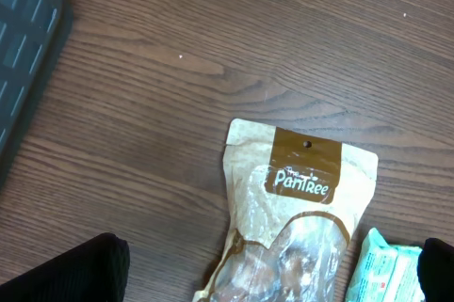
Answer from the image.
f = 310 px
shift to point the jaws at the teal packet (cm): right 11.0 and down 18.2
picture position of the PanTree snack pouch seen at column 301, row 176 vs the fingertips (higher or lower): higher
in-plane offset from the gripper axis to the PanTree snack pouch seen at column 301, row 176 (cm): right 3.0 and down 8.0
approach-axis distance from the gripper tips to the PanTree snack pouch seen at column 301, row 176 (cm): 17.1
